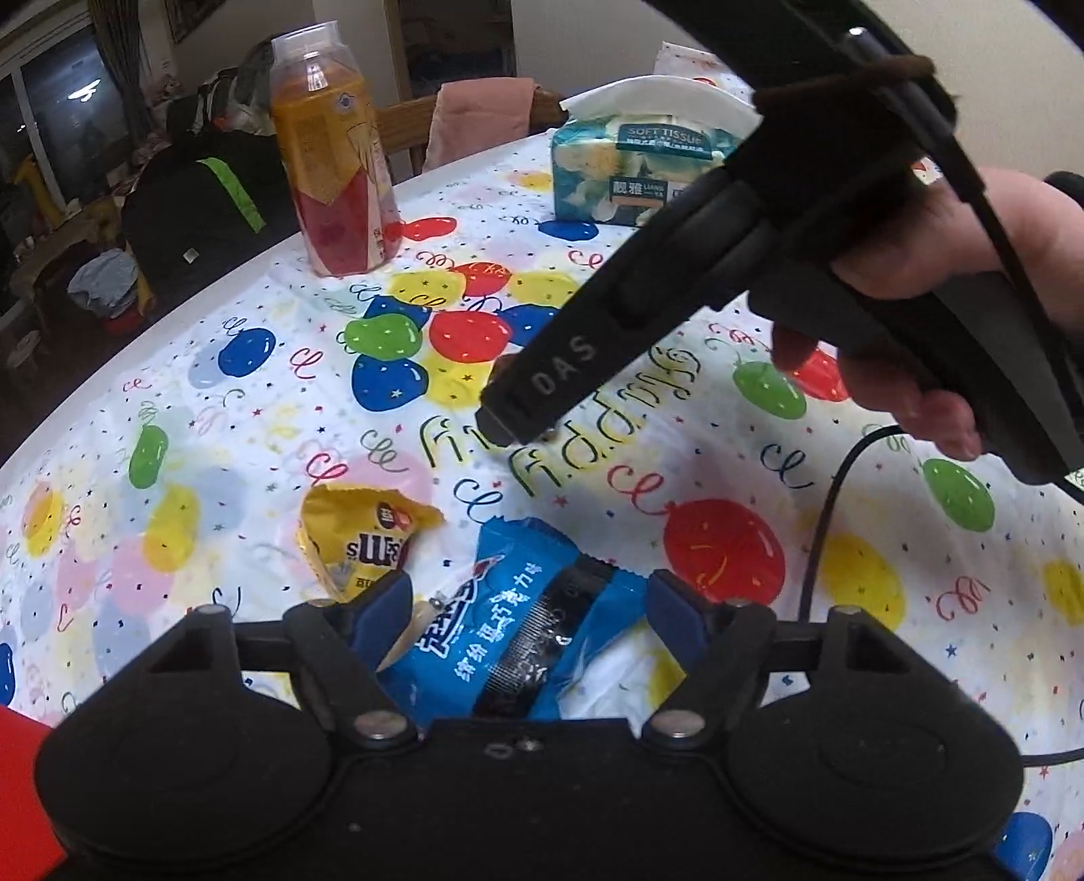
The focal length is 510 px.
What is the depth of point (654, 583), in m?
0.129
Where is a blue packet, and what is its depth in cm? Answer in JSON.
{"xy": [540, 607], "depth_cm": 13.8}
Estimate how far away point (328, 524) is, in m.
0.156
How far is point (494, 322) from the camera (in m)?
0.275
